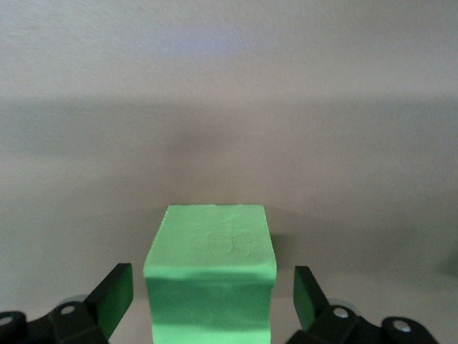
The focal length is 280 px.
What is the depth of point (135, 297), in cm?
20.4
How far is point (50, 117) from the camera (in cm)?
15.3
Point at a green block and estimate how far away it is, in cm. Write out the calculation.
Location: (210, 268)
Edge pixels: (144, 274), (275, 274)
Span in pixels = 275 − 144 = 131 px
Actual span ≈ 5.6 cm
Distance = focal length × actual span / span in pixels = 280 × 5.6 / 131 = 12.0 cm
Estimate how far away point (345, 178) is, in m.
0.165
